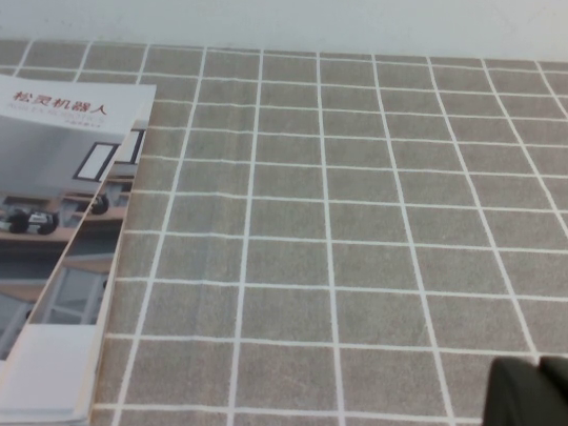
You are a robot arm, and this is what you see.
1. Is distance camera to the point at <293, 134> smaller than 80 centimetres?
yes
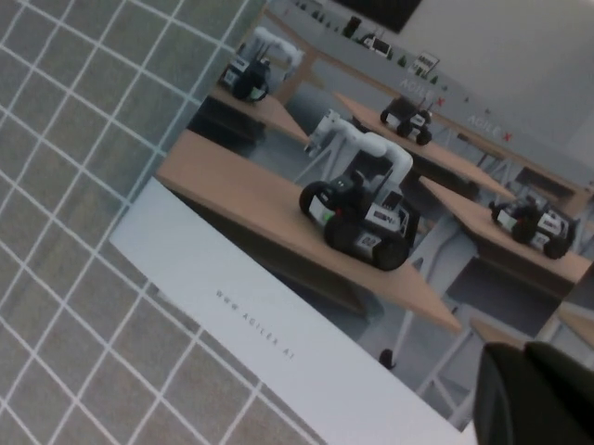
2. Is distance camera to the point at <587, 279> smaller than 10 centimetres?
no
